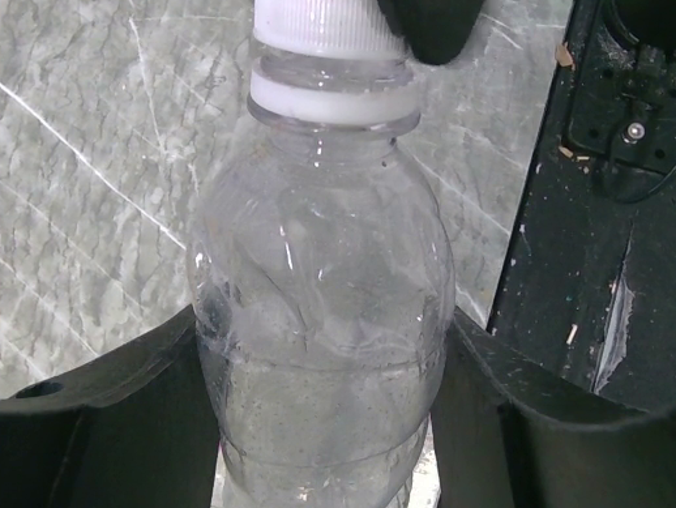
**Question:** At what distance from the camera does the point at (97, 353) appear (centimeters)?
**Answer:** Roughly 29.1 cm.

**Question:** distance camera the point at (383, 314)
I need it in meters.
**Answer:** I'd say 0.092 m.

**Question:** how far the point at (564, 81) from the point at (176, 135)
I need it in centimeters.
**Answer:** They're about 23.9 cm apart.

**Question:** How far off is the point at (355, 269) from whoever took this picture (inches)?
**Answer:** Close to 3.5 in.

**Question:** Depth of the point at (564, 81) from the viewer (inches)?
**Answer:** Looks like 12.0 in.

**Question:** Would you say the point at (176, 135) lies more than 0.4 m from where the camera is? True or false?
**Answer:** False

